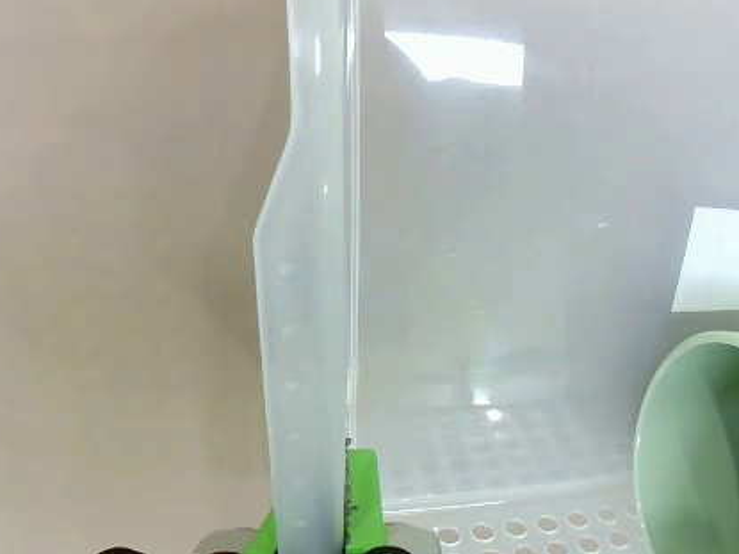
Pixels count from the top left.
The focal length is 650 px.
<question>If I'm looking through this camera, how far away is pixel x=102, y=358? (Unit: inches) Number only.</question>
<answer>8.6</answer>
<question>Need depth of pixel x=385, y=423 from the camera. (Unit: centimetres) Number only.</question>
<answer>22.5</answer>
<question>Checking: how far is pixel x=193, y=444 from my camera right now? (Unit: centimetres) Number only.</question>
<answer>23.6</answer>
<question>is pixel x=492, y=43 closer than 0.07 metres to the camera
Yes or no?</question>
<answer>no</answer>
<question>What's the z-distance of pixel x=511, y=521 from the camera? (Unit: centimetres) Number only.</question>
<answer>22.6</answer>
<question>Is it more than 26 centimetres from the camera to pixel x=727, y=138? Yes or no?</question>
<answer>no</answer>
